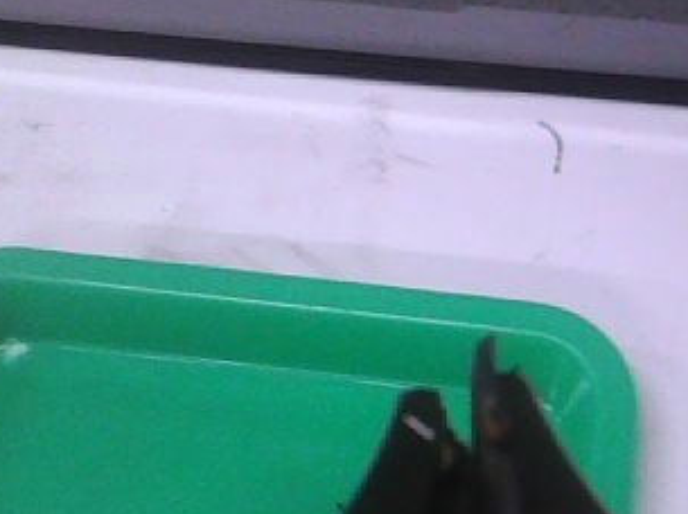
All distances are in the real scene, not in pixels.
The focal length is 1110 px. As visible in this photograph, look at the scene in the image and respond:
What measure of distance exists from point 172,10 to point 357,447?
20.8cm

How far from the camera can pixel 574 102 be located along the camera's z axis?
1.516 feet

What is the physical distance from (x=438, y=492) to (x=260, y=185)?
372 mm

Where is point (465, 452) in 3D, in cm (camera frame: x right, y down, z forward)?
(1.1, 1.7, 9.8)

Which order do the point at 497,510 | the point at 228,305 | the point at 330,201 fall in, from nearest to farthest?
1. the point at 497,510
2. the point at 228,305
3. the point at 330,201

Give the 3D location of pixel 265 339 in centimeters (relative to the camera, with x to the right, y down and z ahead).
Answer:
(-2.8, 2.9, 40.2)

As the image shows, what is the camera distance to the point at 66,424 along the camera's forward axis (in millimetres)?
409

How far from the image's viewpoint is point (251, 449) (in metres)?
0.396

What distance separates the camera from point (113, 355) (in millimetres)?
422

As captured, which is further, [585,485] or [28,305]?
[28,305]

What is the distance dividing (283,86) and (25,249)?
132mm

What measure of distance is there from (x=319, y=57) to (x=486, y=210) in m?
0.110

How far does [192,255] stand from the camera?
44.2cm

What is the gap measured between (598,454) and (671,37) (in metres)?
0.176

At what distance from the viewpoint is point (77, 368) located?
1.380 ft

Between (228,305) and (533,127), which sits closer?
(228,305)

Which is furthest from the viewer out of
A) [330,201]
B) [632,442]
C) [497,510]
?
[330,201]

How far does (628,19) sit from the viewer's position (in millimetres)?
425

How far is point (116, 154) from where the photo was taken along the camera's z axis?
475mm

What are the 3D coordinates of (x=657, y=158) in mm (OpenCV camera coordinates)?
(127, -40, 442)

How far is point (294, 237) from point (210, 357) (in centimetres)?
5.9

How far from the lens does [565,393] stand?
377 mm

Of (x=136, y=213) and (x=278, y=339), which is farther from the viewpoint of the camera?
(x=136, y=213)
